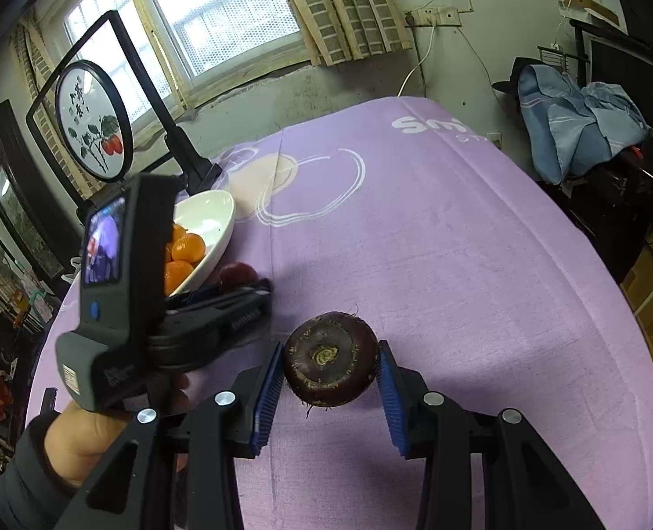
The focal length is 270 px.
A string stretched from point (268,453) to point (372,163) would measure 313 mm.
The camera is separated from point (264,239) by 286 mm.
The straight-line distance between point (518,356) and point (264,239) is 256 mm.
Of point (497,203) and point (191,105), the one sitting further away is point (191,105).
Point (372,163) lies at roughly 311 mm from the camera.
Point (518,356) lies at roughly 128 mm from the camera.
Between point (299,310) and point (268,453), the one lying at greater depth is point (299,310).
